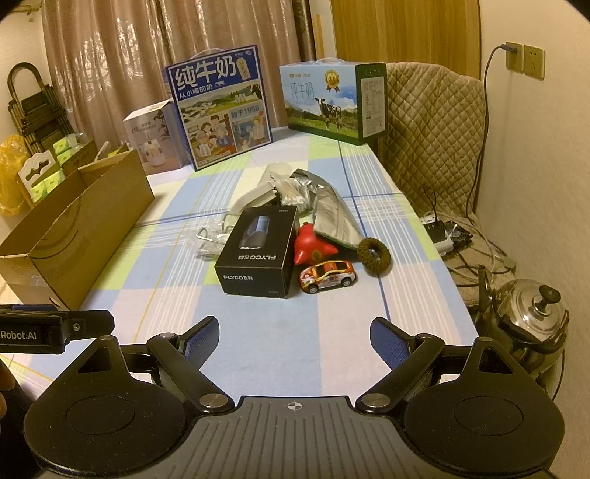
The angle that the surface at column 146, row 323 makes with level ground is 0°.
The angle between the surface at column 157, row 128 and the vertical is 1°.
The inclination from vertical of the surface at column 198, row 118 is 1°.
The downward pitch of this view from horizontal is 39°.
